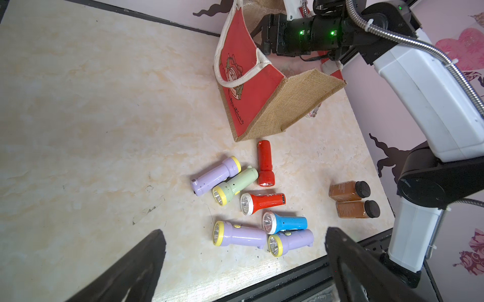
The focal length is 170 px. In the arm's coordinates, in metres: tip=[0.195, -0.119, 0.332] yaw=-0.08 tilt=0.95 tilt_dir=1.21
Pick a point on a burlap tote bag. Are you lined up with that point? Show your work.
Burlap tote bag: pixel (264, 104)
Where the gripper would land if it went straight down: (190, 231)
Offset right in the image ~ 0.106 m
Offset up in the image ~ 0.227 m
Image right, in the arm's axes = (cos(yaw), sin(yaw)) = (cos(-0.08), sin(-0.08)) = (0.997, -0.080)
Image up, in the arm's axes = (-sin(yaw), cos(yaw)) = (0.080, 0.997)
Move = offset right * image right + offset up * image up = 0.106 * (0.997, -0.080) + 0.227 * (0.080, 0.997) = (0.124, 0.218) m
Target = tip + move = (0.195, -0.119) + (0.124, 0.218) = (0.319, 0.099) m
Distance to move = sqrt(0.124**2 + 0.218**2) = 0.251 m
Lined up (within 0.02 m)? 0.251 >= 0.02, so no
